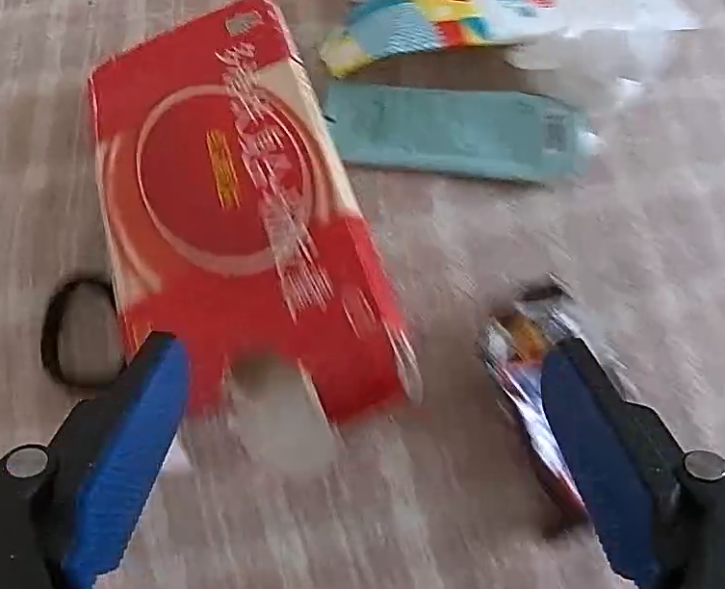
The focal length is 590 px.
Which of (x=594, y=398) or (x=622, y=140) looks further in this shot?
(x=622, y=140)

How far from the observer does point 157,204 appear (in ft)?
0.559

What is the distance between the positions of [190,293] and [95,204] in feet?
0.229

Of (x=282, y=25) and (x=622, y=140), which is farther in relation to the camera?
(x=622, y=140)

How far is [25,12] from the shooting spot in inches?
8.82

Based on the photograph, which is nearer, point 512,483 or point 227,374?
point 227,374

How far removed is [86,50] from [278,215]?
138 mm

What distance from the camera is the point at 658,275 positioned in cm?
21.3

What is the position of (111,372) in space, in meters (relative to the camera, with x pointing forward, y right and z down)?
(0.182, -0.082, 0.028)

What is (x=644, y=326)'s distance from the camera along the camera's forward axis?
20.6 centimetres

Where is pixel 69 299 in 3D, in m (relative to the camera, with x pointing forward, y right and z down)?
(0.187, -0.100, 0.005)

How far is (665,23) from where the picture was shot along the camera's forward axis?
246 mm

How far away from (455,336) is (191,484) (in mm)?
99

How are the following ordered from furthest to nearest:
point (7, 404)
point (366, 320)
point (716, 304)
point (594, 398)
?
point (716, 304)
point (7, 404)
point (366, 320)
point (594, 398)

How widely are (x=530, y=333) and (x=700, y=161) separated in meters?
0.128

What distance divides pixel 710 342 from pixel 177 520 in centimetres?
20.3

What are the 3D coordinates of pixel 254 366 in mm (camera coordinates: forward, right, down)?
(155, -28, 19)

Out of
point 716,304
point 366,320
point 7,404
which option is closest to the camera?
point 366,320

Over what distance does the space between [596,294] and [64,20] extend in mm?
254

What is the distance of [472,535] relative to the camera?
0.590 feet

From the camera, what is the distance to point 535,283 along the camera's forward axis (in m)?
0.207

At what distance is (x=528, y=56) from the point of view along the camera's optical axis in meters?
0.211

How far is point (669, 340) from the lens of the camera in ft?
0.674
